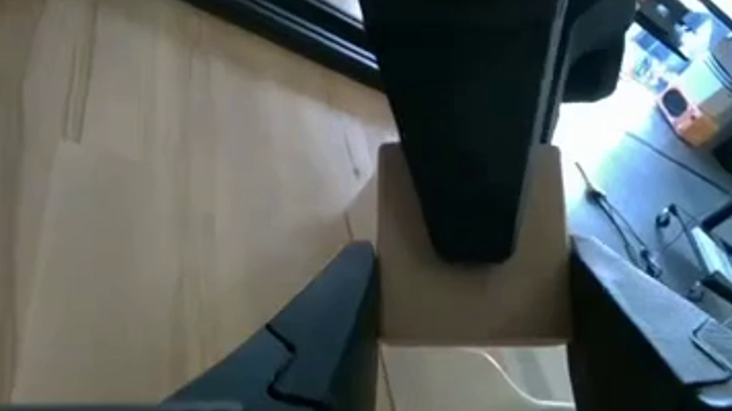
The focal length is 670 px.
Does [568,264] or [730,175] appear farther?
[730,175]

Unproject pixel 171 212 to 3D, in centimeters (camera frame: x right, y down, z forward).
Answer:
(-10.3, 0.3, 36.3)

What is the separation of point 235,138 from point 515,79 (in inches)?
14.69

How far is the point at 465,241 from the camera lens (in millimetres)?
95

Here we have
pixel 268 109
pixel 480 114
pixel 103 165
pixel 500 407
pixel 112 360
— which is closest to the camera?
pixel 480 114

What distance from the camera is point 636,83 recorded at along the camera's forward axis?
16.433 feet

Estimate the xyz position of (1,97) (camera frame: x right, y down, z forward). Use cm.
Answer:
(-18.1, -5.4, 33.7)

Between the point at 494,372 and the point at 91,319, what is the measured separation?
0.602 ft

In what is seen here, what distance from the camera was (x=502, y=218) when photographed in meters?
0.092

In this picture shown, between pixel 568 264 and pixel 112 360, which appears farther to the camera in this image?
pixel 112 360

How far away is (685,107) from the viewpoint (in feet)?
16.380

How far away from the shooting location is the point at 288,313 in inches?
3.16

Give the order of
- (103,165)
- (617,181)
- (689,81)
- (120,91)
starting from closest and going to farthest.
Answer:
(103,165)
(120,91)
(617,181)
(689,81)

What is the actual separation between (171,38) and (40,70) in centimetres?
10.9

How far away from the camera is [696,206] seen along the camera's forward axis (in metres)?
4.193

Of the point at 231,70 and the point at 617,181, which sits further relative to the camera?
the point at 617,181

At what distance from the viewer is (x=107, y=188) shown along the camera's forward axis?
34.6 cm

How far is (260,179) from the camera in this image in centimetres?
42.5

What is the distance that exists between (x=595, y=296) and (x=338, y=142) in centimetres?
42.8

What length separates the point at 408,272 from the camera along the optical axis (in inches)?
3.97

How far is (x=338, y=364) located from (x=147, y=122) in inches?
13.89

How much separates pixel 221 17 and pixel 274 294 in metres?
0.244

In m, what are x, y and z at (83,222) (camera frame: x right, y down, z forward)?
(-0.134, 0.008, 0.325)
